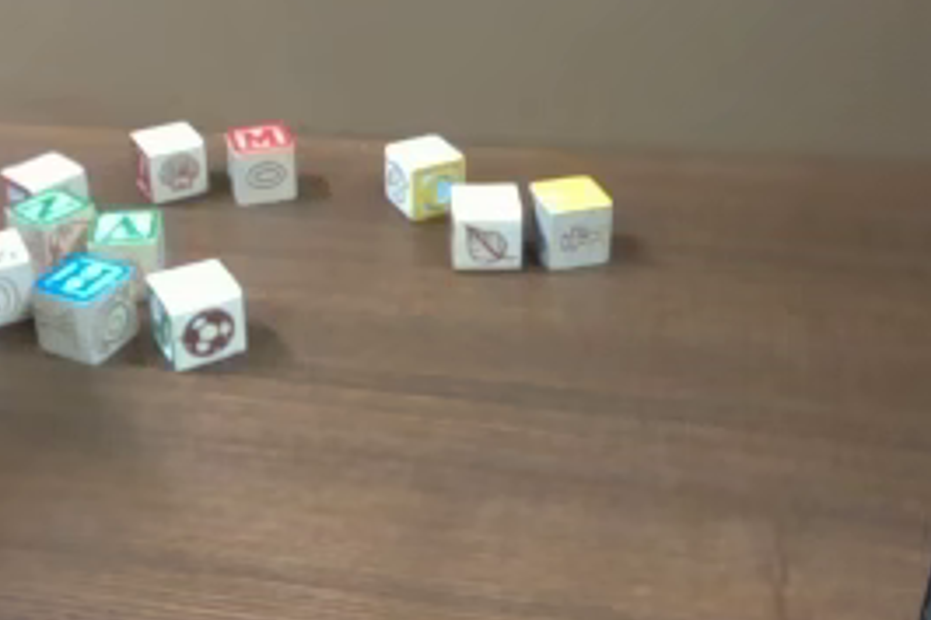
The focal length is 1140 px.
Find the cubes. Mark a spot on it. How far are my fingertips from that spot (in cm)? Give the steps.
Where the fingertips would meet: at (374, 576), depth ≈ 9.5 cm
Cubes: at (92, 288), depth ≈ 44.7 cm
Ahead = object depth - fingertip depth = 44.7 - 9.5 = 35.2 cm
Right of the fingertips ≈ -11.2 cm
Down from the fingertips ≈ 1.6 cm
Straight-line distance = sqrt(ahead^2 + right^2 + down^2) = sqrt(35.2^2 + (-11.2)^2 + 1.6^2) = 37.0 cm
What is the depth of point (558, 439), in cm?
40.3
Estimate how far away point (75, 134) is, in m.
0.659
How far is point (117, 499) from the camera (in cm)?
38.1
